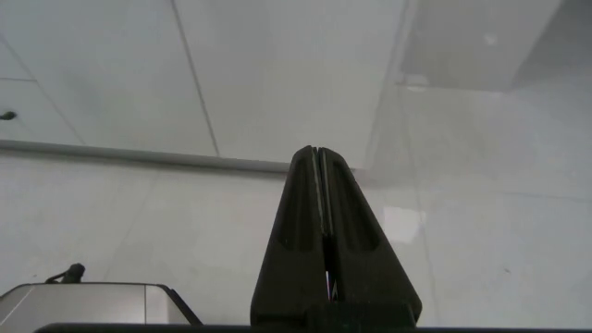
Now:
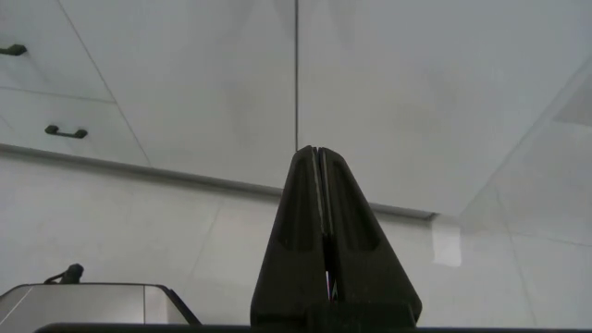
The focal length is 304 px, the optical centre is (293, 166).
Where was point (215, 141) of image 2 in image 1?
[135, 113]
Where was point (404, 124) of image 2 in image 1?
[287, 81]
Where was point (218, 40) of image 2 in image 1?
[113, 14]
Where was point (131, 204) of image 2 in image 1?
[70, 183]
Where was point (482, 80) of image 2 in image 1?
[333, 35]
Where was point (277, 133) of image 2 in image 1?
[187, 101]
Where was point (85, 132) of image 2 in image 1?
[13, 114]
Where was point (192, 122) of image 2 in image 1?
[111, 96]
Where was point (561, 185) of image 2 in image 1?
[462, 141]
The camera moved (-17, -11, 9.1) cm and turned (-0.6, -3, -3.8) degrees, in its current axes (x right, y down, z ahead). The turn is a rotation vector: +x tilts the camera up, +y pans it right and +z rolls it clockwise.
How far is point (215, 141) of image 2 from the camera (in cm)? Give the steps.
Match in image 1: (135, 113)
Lens distortion: small
Without the rotation = (135, 113) rotated by (0.6, 3, 3.8) degrees = (158, 101)
Parallax in x = 158 - 215 = -57 px
Pixels from centre = 158 - 293 = -135 px
Depth = (focal length · move right - pixels from centre · move ahead) / parallax = (304 · (-17) - (-135) · 9.1) / (-57) = (-5168 - (-1228.5)) / (-57) = -3939.5 / (-57) = 69.1 cm
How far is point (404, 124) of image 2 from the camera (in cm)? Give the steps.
Match in image 1: (287, 81)
Lens distortion: small
Without the rotation = (287, 81) rotated by (0.6, 3, 3.8) degrees = (309, 78)
Parallax in x = 309 - 404 = -95 px
Pixels from centre = 309 - 293 = 16 px
Depth = (focal length · move right - pixels from centre · move ahead) / parallax = (304 · (-17) - 16 · 9.1) / (-95) = (-5168 - 145.6) / (-95) = -5313.6 / (-95) = 55.9 cm
